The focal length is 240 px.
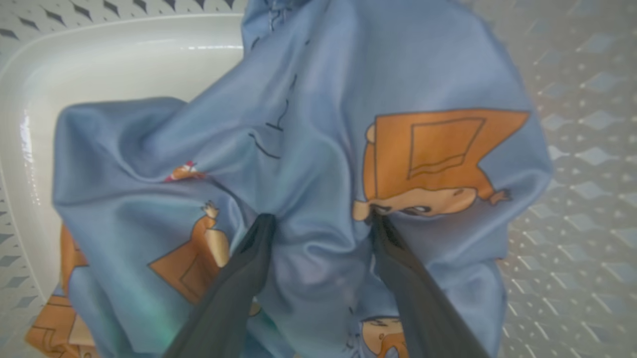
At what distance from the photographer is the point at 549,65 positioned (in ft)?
0.40

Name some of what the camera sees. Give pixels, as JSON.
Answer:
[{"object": "basket", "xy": [124, 55]}, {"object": "clothes", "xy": [319, 124]}]

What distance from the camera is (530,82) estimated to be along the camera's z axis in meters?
0.12

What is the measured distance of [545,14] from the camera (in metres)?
0.11

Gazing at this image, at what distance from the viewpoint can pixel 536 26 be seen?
0.11 metres
